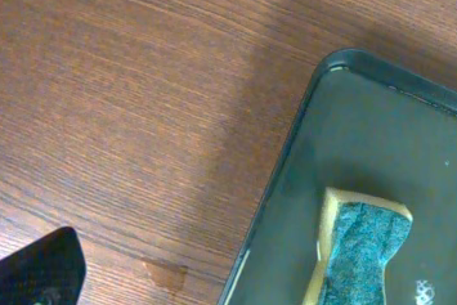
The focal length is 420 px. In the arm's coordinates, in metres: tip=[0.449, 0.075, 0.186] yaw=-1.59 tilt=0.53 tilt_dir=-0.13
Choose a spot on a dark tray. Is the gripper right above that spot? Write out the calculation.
Dark tray: pixel (395, 139)
Where the gripper would land: (272, 169)
Offset right in the image ≈ 0.087 m
Offset up in the image ≈ 0.020 m
Image right, in the arm's axes = (cos(yaw), sin(yaw)) = (cos(-1.59), sin(-1.59)) = (-0.019, -1.000)
Image up, in the arm's axes = (-sin(yaw), cos(yaw)) = (1.000, -0.019)
Move = offset right × image right + offset up × image up = 0.087 × (-0.019, -1.000) + 0.020 × (1.000, -0.019) = (0.018, -0.087) m
Goal = tip + move = (0.449, 0.075) + (0.018, -0.087) = (0.467, -0.012) m
Length of the move = √(0.018² + (-0.087)²) = 0.089 m
Lined up (within 0.02 m)? 0.089 ≥ 0.02, so no
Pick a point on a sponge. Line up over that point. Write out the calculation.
Sponge: pixel (363, 220)
Where the gripper would land: (272, 169)
Offset right in the image ≈ 0.057 m
Offset up in the image ≈ -0.030 m
Image right, in the arm's axes = (cos(yaw), sin(yaw)) = (cos(-1.59), sin(-1.59)) = (-0.019, -1.000)
Image up, in the arm's axes = (-sin(yaw), cos(yaw)) = (1.000, -0.019)
Move = offset right × image right + offset up × image up = 0.057 × (-0.019, -1.000) + (-0.030) × (1.000, -0.019) = (-0.031, -0.056) m
Goal = tip + move = (0.449, 0.075) + (-0.031, -0.056) = (0.418, 0.019) m
Length of the move = √((-0.031)² + (-0.056)²) = 0.064 m
Lined up already (within 0.02 m)? 0.064 ≥ 0.02, so no
